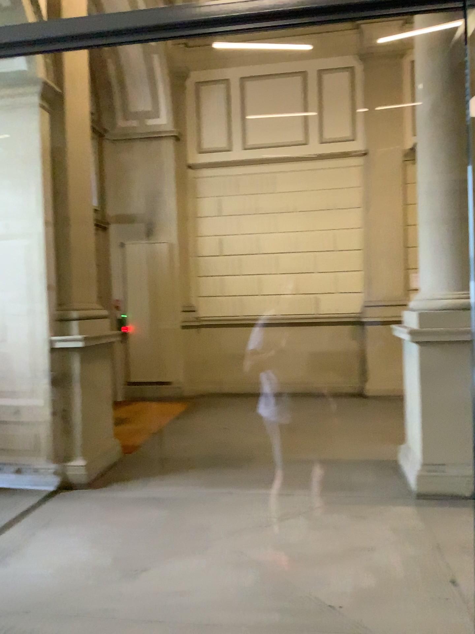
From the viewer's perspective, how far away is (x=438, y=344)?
1384 mm

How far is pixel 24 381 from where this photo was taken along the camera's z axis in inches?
186

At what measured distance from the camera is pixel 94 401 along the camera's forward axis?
4703 mm

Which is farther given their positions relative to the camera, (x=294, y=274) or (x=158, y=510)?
(x=158, y=510)

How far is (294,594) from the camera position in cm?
281

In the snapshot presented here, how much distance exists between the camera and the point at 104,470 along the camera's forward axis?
4816mm

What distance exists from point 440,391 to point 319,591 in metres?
1.92

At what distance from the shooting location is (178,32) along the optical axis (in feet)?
4.64

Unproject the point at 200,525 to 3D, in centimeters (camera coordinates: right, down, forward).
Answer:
(-27, 147, 370)

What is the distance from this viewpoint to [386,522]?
3.60m

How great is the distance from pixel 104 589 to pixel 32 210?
122 inches

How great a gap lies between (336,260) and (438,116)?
335 cm

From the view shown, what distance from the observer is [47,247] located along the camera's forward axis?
14.9 feet

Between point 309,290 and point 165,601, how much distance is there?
7.08ft

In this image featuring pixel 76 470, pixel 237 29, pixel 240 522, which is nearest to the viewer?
pixel 237 29

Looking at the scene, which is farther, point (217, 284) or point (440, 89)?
point (440, 89)

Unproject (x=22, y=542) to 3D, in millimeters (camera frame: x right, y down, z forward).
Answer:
(-1445, 1517, 3521)

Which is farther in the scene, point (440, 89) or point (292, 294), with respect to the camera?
point (440, 89)

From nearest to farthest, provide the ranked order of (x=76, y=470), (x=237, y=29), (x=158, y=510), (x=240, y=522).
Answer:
(x=237, y=29) < (x=240, y=522) < (x=158, y=510) < (x=76, y=470)

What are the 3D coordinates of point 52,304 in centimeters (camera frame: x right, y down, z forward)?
(-164, -9, 463)

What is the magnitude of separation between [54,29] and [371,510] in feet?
11.4

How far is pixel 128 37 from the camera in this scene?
143 cm

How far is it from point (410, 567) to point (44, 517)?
2592mm
